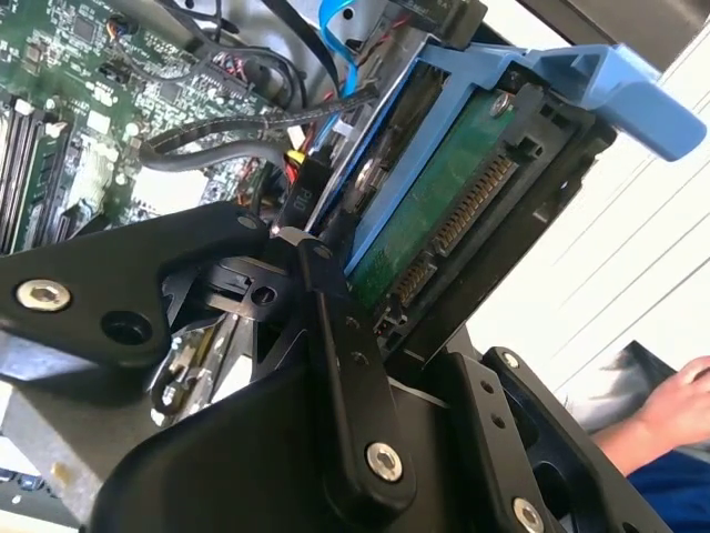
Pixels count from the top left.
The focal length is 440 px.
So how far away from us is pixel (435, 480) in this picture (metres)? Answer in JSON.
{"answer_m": 0.078}
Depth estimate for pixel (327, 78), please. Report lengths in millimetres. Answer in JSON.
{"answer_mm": 296}
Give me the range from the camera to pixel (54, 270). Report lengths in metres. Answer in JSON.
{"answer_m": 0.070}
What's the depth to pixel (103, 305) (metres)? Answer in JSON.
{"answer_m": 0.069}
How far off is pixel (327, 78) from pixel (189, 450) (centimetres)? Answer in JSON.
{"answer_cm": 28.1}
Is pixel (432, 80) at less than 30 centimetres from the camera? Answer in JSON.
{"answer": true}
